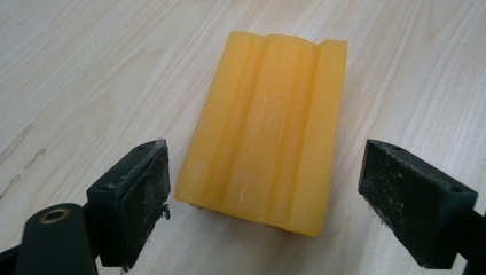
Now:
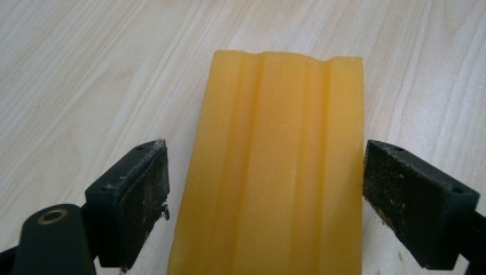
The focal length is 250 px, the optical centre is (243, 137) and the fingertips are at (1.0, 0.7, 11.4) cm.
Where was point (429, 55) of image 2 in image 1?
[411, 51]
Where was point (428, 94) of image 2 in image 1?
[407, 81]
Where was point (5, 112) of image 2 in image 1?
[58, 77]
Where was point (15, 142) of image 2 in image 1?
[63, 100]
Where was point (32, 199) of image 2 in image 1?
[72, 144]
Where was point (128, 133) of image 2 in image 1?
[155, 97]
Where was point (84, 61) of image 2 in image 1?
[124, 41]
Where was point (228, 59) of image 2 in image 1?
[240, 38]
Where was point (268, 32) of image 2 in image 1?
[277, 26]
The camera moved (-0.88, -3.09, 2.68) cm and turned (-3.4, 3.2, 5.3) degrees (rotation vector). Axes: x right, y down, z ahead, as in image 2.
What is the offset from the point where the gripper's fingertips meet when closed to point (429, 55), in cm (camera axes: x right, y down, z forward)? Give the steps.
Same point in image 1: (411, 51)
Lens distortion: small
Corrected for the turn = (411, 51) rotated by (3.4, -3.2, -5.3) degrees = (386, 23)
Shift in x = 386 − 429 = -43 px
Pixels from centre = 386 − 243 = 143 px
Depth = (focal length × move right − pixels from centre × move ahead) ÷ shift = (250 × (-0.88) − 143 × 2.68) ÷ (-43) = (-220 − 383.24) ÷ (-43) = -603.24 ÷ (-43) = 14.0 cm
Right of the camera ≈ 10.6 cm
Down from the camera ≈ -4.7 cm
Offset = (right, down, depth) − fingertips = (10.6, -4.7, 14.0) − (1.0, 0.7, 11.4) = (9.6, -5.4, 2.6) cm
Between the fingers? no
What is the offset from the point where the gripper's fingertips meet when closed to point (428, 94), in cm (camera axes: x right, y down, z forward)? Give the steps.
Same point in image 1: (407, 81)
Lens distortion: small
Corrected for the turn = (407, 81) rotated by (3.4, -3.2, -5.3) degrees = (384, 53)
Shift in x = 384 − 428 = -44 px
Pixels from centre = 384 − 243 = 141 px
Depth = (focal length × move right − pixels from centre × move ahead) ÷ shift = (250 × (-0.88) − 141 × 2.68) ÷ (-44) = (-220 − 377.88) ÷ (-44) = -597.88 ÷ (-44) = 13.6 cm
Right of the camera = (x − centre x) × depth ÷ focal length = (428 − 243) × 13.6 ÷ 250 = 10.1 cm
Down from the camera = (y − centre y) × depth ÷ focal length = (94 − 137) × 13.6 ÷ 250 = -2.3 cm
Offset = (right, down, depth) − fingertips = (10.1, -2.3, 13.6) − (1.0, 0.7, 11.4) = (9.1, -3.0, 2.2) cm
Between the fingers? no
